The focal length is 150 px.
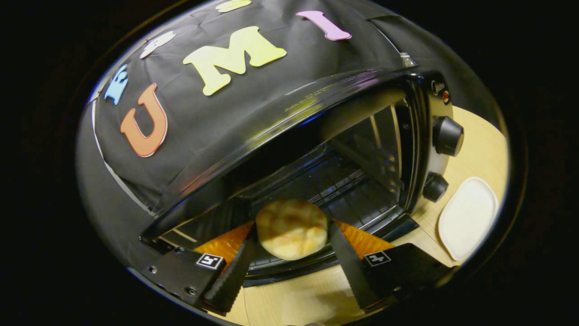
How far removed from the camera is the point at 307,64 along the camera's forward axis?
40.6 centimetres

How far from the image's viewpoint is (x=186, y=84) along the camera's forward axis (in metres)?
0.344

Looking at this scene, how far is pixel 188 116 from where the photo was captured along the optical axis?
0.401 metres

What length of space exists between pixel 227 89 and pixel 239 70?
9.2 centimetres

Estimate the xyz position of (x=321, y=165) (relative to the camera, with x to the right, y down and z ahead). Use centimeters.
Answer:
(5.8, 0.0, 26.5)

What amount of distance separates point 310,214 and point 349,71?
0.629 m

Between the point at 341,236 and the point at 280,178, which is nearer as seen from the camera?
the point at 341,236

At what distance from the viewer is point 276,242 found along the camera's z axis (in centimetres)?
11.6

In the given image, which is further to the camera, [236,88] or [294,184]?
[236,88]

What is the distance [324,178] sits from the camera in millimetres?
240

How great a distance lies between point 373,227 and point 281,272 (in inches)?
5.46

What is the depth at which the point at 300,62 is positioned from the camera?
40.0cm

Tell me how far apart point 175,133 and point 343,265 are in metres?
0.626

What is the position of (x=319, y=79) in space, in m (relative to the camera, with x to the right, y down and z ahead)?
(0.109, -0.365, 0.435)

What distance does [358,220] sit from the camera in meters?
0.155

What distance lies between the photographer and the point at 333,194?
0.682ft

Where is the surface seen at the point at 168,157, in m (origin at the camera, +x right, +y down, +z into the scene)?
(-0.497, -0.040, 0.431)

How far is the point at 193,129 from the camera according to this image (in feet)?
1.389

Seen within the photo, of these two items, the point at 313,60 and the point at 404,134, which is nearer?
the point at 404,134

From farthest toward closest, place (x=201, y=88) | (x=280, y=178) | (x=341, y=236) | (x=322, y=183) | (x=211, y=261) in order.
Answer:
(x=201, y=88), (x=280, y=178), (x=322, y=183), (x=341, y=236), (x=211, y=261)

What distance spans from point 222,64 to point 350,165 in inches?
22.18

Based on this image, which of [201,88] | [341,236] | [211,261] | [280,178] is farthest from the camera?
[201,88]

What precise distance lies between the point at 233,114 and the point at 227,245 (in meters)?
0.467
